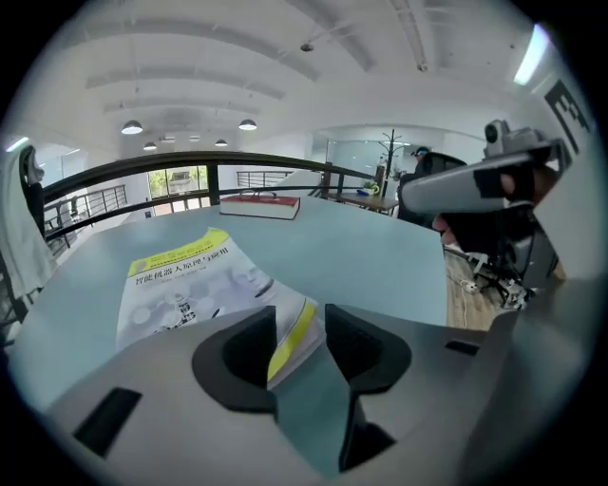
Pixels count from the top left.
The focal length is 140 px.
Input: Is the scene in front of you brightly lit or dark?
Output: It's brightly lit.
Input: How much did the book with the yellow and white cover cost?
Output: Can't tell from the photo.
Input: How far off is the black railing @ <213, 184> from whoever took this picture? Reply in plain English.
Output: The black railing @ <213, 184> sits about 0.71 meters away.
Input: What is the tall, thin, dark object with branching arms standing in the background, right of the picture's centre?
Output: It looks like a coat rack.
Input: Can you tell if the surface at <378, 123> is closer to the camera than the surface at <255, 113>? Yes or no?
Output: Yes
